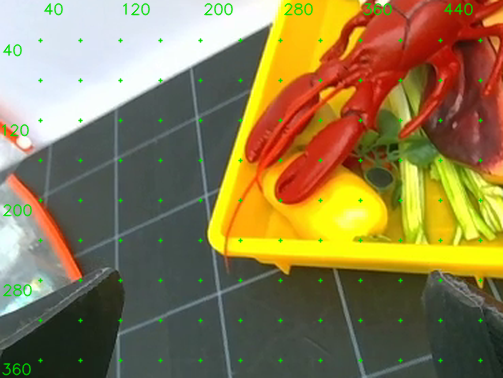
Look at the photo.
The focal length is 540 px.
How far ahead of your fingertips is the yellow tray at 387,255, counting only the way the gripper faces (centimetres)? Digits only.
12
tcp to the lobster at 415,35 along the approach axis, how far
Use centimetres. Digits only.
25
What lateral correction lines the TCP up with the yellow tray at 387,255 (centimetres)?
7 to the right
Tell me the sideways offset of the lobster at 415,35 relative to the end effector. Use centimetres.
9 to the right
